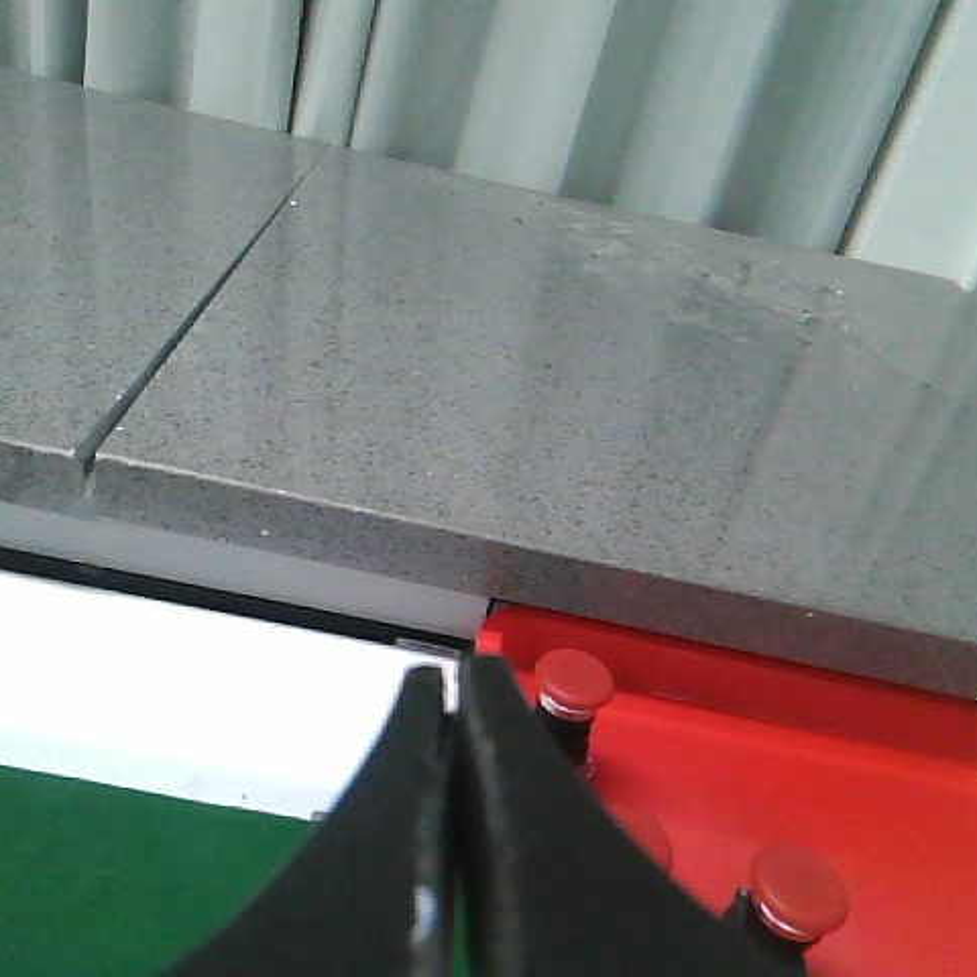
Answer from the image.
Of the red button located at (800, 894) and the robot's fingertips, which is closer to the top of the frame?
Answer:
the robot's fingertips
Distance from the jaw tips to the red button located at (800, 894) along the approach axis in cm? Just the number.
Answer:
21.2
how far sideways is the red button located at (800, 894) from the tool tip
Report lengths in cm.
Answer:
13.2 right
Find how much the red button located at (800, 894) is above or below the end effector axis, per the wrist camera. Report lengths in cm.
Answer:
22.3 down
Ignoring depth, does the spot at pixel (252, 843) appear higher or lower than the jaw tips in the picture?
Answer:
lower
